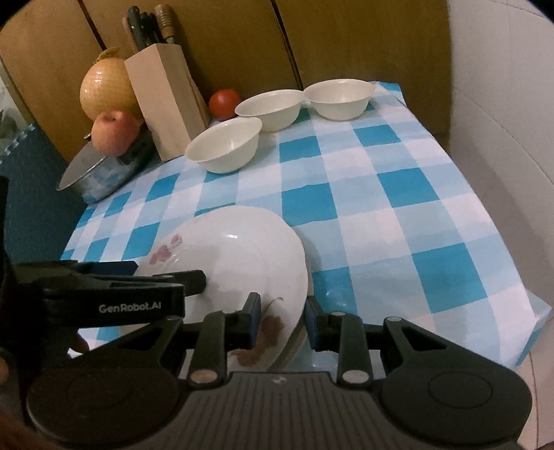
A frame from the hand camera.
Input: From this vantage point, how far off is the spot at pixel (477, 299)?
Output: About 15.6 centimeters from the camera.
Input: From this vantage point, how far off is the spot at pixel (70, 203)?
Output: About 69.5 centimeters from the camera.
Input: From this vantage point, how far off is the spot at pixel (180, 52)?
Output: About 37.7 centimeters from the camera.
